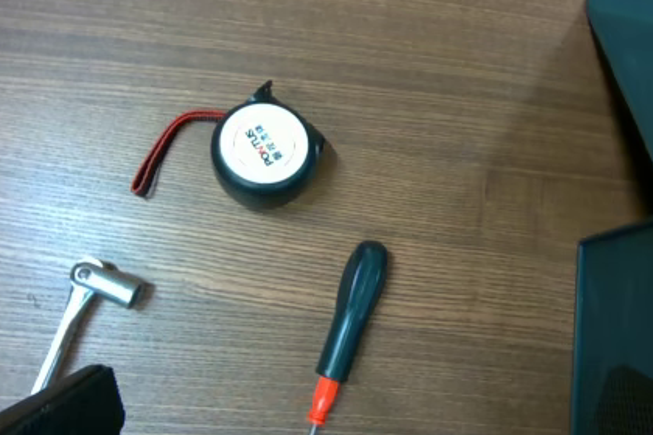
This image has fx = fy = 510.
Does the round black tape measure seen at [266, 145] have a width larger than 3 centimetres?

Yes.

